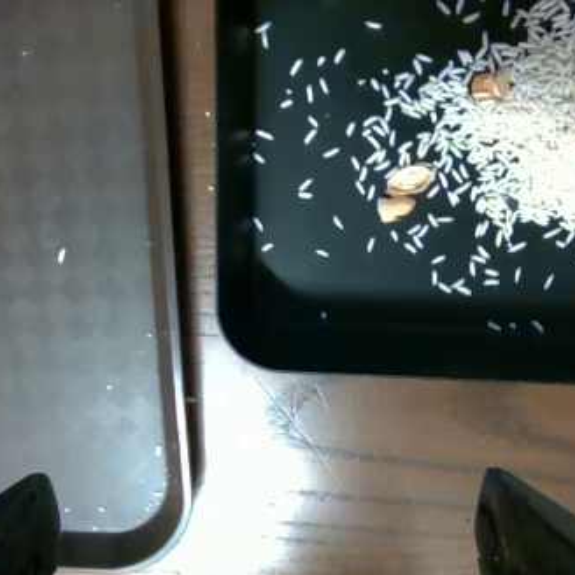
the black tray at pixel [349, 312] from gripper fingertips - 169 millimetres
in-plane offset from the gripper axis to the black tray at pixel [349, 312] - 41 millimetres right, 35 millimetres down
